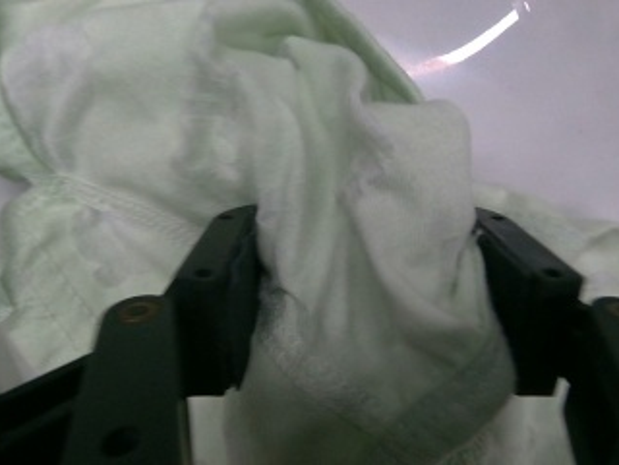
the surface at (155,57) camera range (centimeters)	9.6
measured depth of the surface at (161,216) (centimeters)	9.9
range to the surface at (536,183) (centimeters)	10.7
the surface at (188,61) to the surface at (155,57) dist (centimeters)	0.7
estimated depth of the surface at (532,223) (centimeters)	9.3
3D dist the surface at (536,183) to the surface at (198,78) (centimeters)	8.8
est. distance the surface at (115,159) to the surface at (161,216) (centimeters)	1.7
